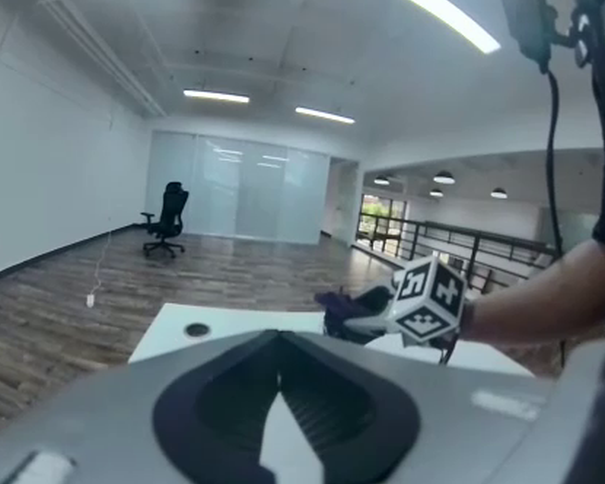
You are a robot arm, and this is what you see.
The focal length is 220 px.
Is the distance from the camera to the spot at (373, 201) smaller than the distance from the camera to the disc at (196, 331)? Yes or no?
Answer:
no
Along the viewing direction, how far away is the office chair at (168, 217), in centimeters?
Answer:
265.8cm
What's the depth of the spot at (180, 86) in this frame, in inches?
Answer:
121.0in
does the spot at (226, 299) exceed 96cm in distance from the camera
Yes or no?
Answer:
yes
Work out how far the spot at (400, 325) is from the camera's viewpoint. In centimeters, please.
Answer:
28.7cm
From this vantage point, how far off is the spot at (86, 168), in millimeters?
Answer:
2181mm
